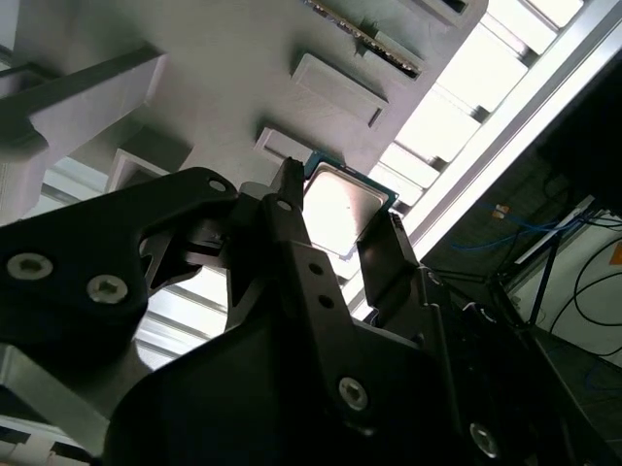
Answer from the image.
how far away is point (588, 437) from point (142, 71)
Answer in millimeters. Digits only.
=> 227
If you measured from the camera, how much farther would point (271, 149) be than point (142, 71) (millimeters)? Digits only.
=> 41
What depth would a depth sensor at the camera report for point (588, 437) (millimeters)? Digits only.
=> 85
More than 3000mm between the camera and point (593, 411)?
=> no
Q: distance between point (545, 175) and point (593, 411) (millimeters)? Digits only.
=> 1393
